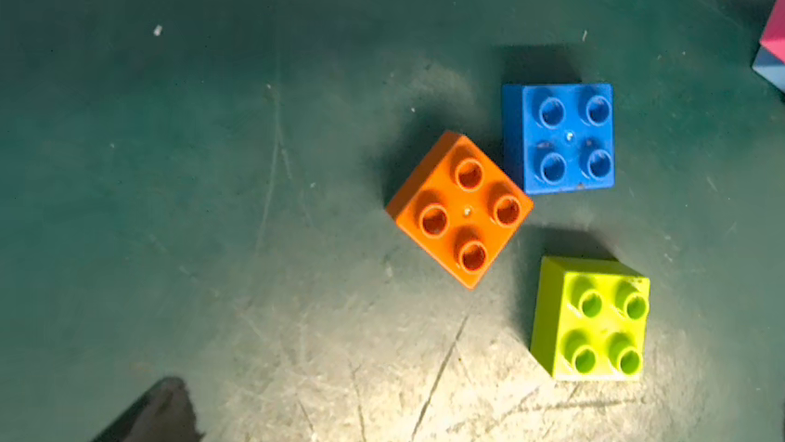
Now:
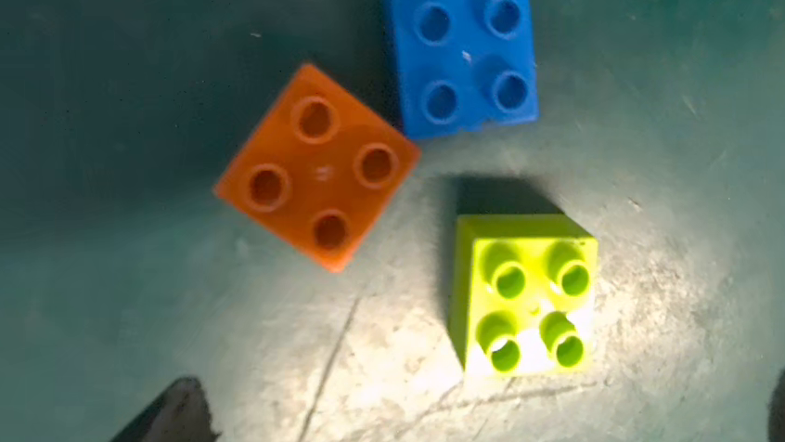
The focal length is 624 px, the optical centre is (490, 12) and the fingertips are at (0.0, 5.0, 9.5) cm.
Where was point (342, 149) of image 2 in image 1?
[486, 197]
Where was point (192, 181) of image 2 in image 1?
[362, 214]
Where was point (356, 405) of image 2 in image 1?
[459, 401]
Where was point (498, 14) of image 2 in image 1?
[595, 108]
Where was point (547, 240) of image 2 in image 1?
[615, 276]
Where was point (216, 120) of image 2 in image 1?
[381, 170]
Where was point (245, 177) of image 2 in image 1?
[420, 213]
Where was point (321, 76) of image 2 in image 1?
[470, 143]
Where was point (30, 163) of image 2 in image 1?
[253, 193]
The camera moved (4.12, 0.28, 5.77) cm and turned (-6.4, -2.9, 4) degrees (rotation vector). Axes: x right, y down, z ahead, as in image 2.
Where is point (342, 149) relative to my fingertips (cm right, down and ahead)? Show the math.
Match in image 1: (486, 197)
Lens distortion: small
With the camera's turn undone = (486, 197) rotated by (6.4, 2.9, -4) degrees = (528, 122)
Shift in x = 528 - 342 = 186 px
Pixels from centre = 528 - 490 = 38 px
Depth = (focal length * move right - pixels from centre * move ahead) / shift = (624 * 4.12 - 38 * 5.77) / 186 = (2570.88 - 219.26) / 186 = 2351.62 / 186 = 12.6 cm
Right of the camera ~ -3.0 cm
Down from the camera ~ 2.6 cm
From the fingertips = (right, down, depth) - fingertips = (-3.0, 2.6, 12.6) - (0.0, 5.0, 9.5) = (-3.0, -2.4, 3.1) cm
Is that point where the fingertips would close? no
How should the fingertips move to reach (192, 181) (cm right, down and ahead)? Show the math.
Match in image 1: (362, 214)
Lens distortion: small
With the camera's turn undone = (362, 214) rotated by (6.4, 2.9, -4) degrees = (409, 145)
Shift in x = 409 - 192 = 217 px
Pixels from centre = 409 - 490 = -81 px
Depth = (focal length * move right - pixels from centre * move ahead) / shift = (624 * 4.12 - (-81) * 5.77) / 217 = (2570.88 - (-467.37)) / 217 = 3038.25 / 217 = 14.0 cm
Right of the camera ~ -6.7 cm
Down from the camera ~ 3.5 cm
From the fingertips = (right, down, depth) - fingertips = (-6.7, 3.5, 14.0) - (0.0, 5.0, 9.5) = (-6.7, -1.5, 4.5) cm
Is that point where the fingertips would close? no
